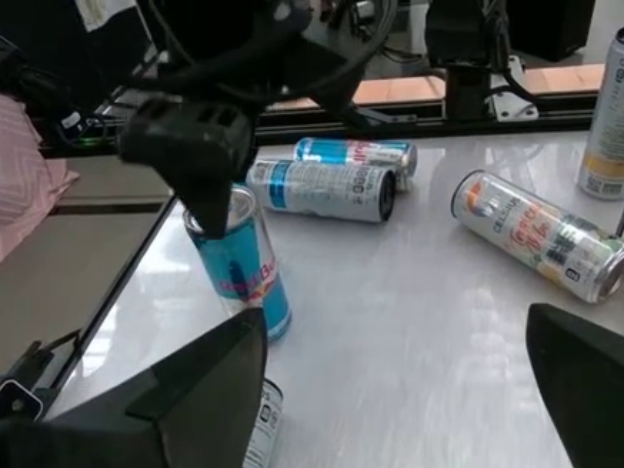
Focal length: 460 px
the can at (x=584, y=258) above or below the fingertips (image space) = above
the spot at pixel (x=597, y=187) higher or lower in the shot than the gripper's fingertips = higher
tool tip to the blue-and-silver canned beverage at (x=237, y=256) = 0.235 m
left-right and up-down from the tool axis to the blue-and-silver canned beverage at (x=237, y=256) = left 0.091 m, down 0.060 m
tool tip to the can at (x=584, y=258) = 0.302 m
